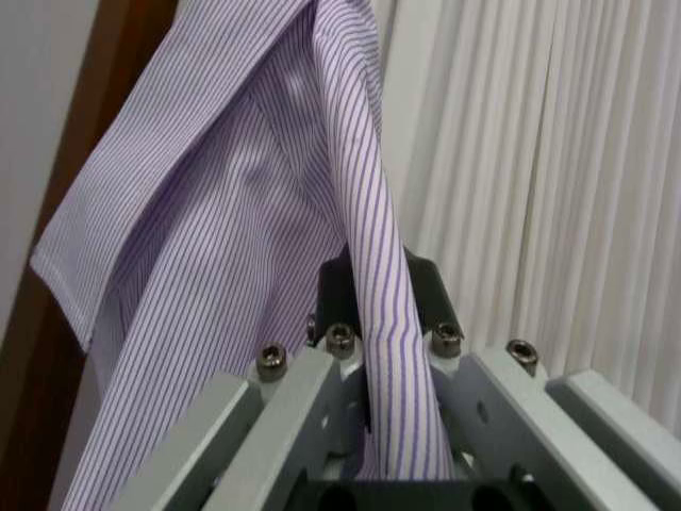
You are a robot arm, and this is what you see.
distance camera the surface at <341, 81>
Tell me briefly.
=> Depth: 5.1 in.
distance camera the surface at <363, 175>
Tell me briefly.
=> Depth: 4.5 in.
distance camera the surface at <362, 204>
Tell me briefly.
=> Depth: 4.4 in.
distance camera the surface at <359, 110>
Tell me briefly.
=> Depth: 4.9 in.
Measure how far the surface at <362, 204> and the surface at <341, 81> are from each other. Tell me briefly.
=> Straight line: 1.6 in.
I want to know how far the surface at <363, 175> is from the surface at <359, 110>. Tell me briefly.
=> 0.9 in or so.
